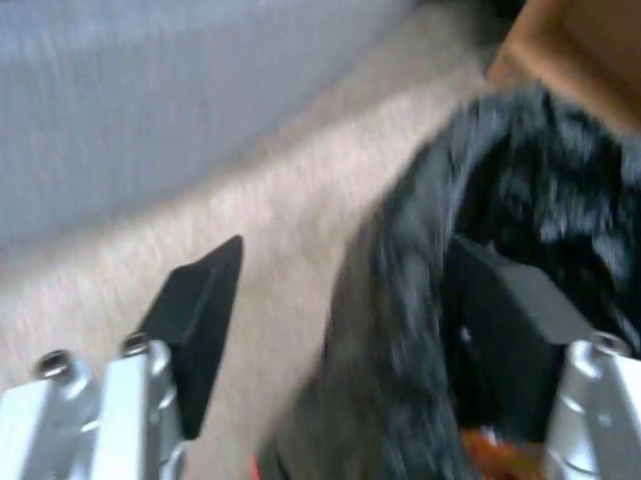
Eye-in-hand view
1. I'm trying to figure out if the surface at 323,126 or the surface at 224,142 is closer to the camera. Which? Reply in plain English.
The surface at 224,142, I think.
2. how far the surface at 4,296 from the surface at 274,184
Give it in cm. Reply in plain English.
31.0cm or so.
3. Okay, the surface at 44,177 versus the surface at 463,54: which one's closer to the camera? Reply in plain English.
The closer one is the surface at 44,177.
